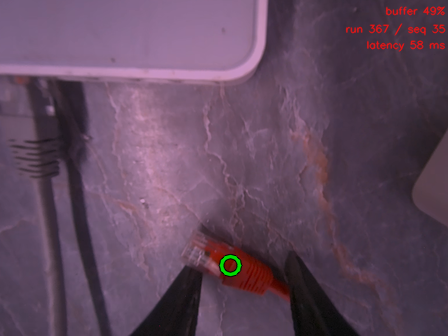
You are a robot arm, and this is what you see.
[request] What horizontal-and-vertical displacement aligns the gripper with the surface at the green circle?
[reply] 0.005 m left; 0.010 m up
